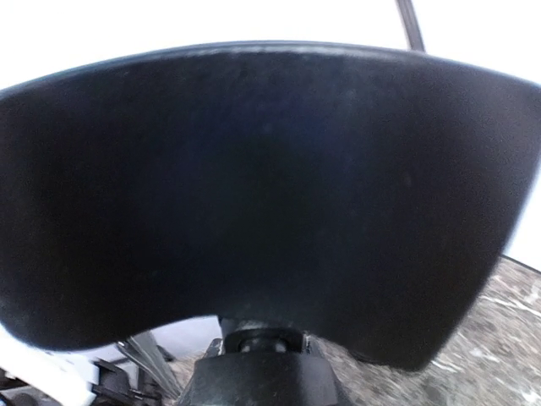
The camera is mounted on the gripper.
<question>How far from the camera would you say point (439,364) is? [cm] Don't use digits.</question>
<answer>thirty-two centimetres</answer>
<question>How far from the camera would you say point (139,25) is? [cm] Don't use digits.</question>
<answer>thirty-nine centimetres</answer>
<question>How far from the camera would you say point (170,39) is? [cm] Don't use digits.</question>
<answer>forty-one centimetres</answer>
<question>How far from the camera would you say point (172,35) is? [cm] Don't use digits.</question>
<answer>forty centimetres</answer>
<question>How far from the camera would you say point (447,46) is? [cm] Don't use digits.</question>
<answer>forty-five centimetres</answer>
<question>How far from the camera would you say point (383,15) is? [cm] Don't use digits.</question>
<answer>forty-nine centimetres</answer>
<question>How far is point (170,39) from point (447,46)? [cm] Don't use digits.</question>
<answer>fifty-four centimetres</answer>
<question>What depth does the camera see point (456,370) at? [cm] Don't use digits.</question>
<answer>thirty centimetres</answer>
